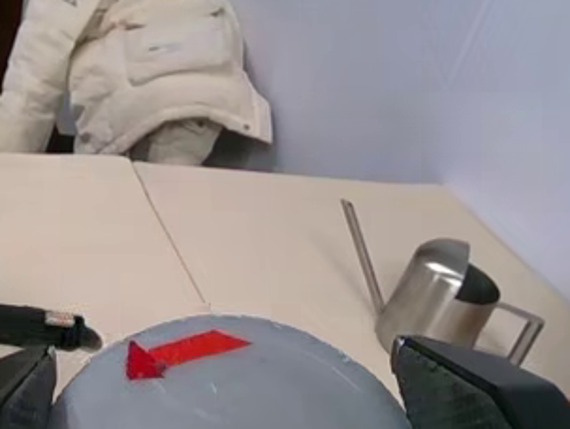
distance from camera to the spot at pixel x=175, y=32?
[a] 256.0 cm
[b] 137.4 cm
[b] 137.4 cm
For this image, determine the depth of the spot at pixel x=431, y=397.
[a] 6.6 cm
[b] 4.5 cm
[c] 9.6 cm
[c] 9.6 cm
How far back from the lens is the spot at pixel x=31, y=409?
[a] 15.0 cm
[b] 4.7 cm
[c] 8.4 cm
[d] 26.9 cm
[c] 8.4 cm
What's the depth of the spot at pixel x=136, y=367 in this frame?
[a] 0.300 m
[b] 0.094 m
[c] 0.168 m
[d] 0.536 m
[b] 0.094 m
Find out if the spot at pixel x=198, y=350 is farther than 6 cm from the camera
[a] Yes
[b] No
[a] Yes
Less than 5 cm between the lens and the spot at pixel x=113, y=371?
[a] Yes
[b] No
[b] No
